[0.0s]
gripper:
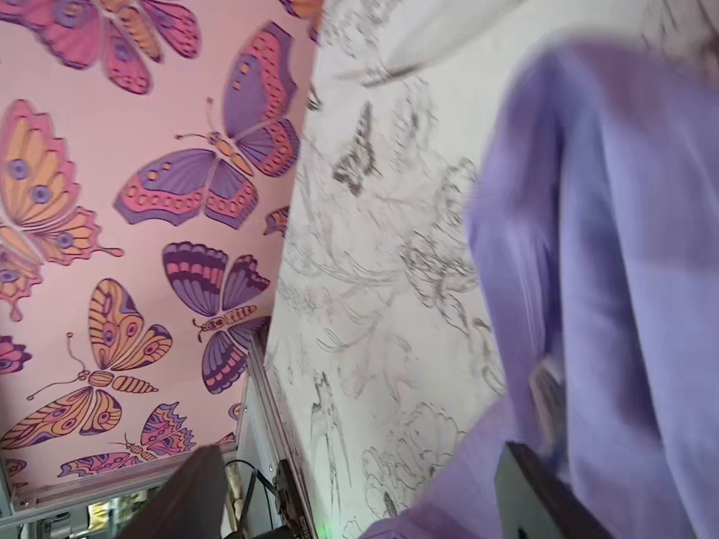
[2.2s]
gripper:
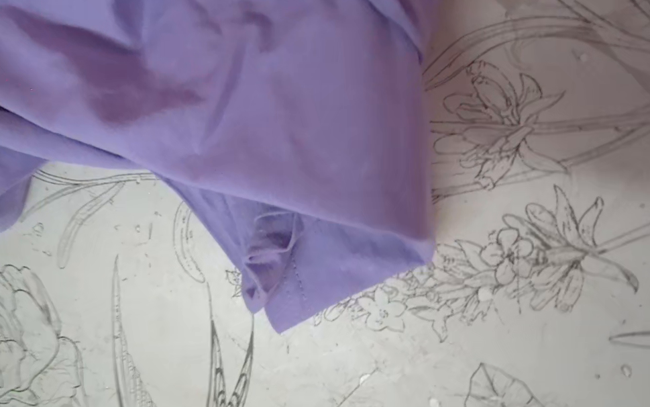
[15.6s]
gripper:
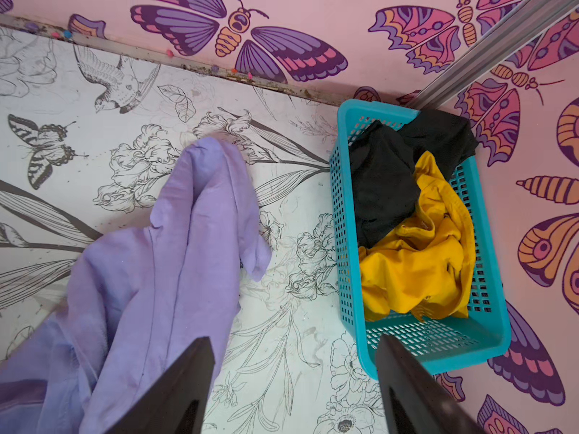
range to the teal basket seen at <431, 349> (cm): 33.7
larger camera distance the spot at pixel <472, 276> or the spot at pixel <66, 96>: spot at pixel <472, 276>
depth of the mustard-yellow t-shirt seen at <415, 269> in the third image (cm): 33.2
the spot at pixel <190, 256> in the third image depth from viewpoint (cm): 30.0
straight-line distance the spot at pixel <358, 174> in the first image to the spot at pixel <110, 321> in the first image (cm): 43.8
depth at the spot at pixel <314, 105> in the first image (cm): 42.4
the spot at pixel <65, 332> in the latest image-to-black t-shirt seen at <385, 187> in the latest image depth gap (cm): 9.4
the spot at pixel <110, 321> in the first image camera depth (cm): 56.4
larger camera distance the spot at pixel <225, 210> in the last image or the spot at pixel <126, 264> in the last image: spot at pixel <225, 210> in the last image
